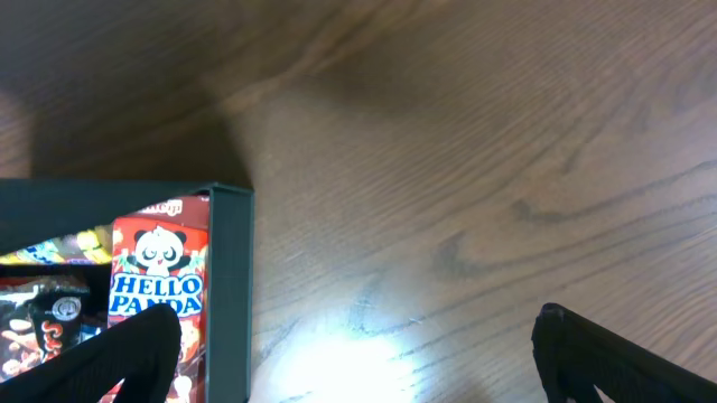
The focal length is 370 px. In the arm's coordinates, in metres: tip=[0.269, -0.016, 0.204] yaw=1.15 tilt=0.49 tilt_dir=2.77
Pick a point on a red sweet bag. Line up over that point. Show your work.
Red sweet bag: pixel (160, 235)
Going straight down, the gripper lands at: (362, 256)
Offset right in the picture ≈ -0.126 m
Offset up in the picture ≈ 0.019 m
Picture right, in the arm's axes = (cos(yaw), sin(yaw)) = (cos(1.15), sin(1.15)) = (0.408, 0.913)
Picture up, in the arm's axes = (-sin(yaw), cos(yaw)) = (-0.913, 0.408)
Move = offset right · picture right + offset up · picture up = -0.126 · (0.408, 0.913) + 0.019 · (-0.913, 0.408) = (-0.069, -0.107) m
Target = tip + move = (0.269, -0.016) + (-0.069, -0.107) = (0.200, -0.123) m
Length of the move = √((-0.069)² + (-0.107)²) = 0.127 m
Lined up before the move (within 0.02 m)? 0.127 ≥ 0.02, so no
